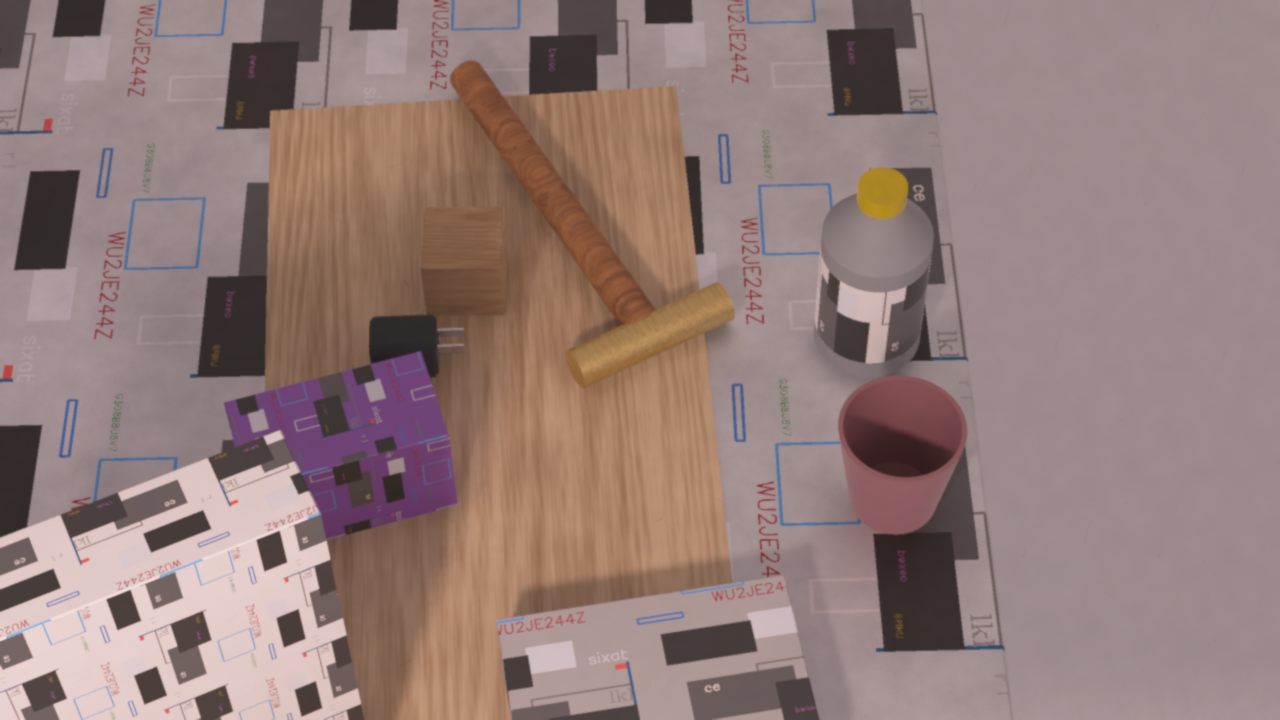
* **the bottle located at (873,277) depth from viewpoint:** 1.47 m
* **camera-to-hammer located at (589,248) distance:** 1.59 m
* **depth reading for the plug located at (411,339):** 1.53 m
* **the spot at pixel (746,711) vs the spot at pixel (989,461) farther:** the spot at pixel (989,461)
* **farther from camera (the spot at pixel (979,428) vs the spot at pixel (719,254)):** the spot at pixel (979,428)
* **the cup located at (899,445) depth value:** 1.50 m
* **Euclidean distance the bottle located at (873,277) to the hammer located at (589,248):** 0.21 m
